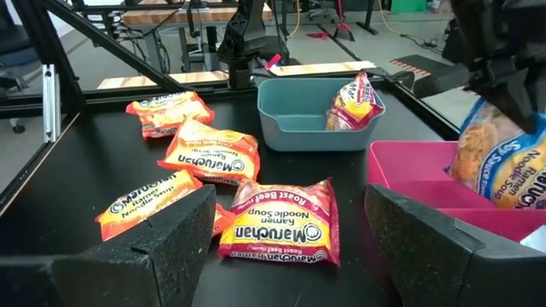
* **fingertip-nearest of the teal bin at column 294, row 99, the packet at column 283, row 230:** packet
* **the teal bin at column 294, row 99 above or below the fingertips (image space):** above
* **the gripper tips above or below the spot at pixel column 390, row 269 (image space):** above
